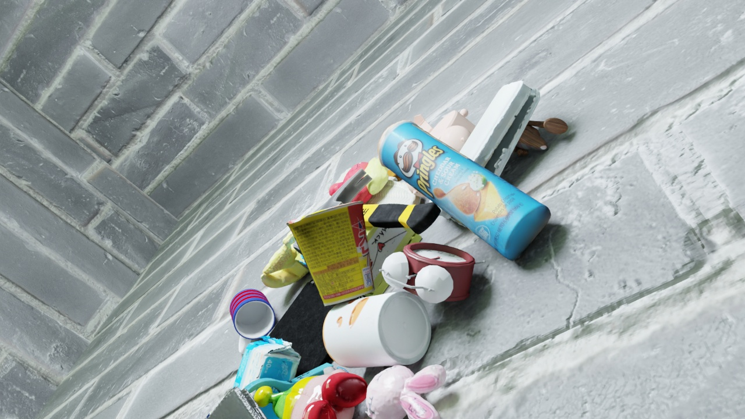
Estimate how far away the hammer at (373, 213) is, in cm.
75.8
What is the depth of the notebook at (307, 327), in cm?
84.0
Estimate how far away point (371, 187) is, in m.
0.920
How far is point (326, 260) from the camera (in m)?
0.618
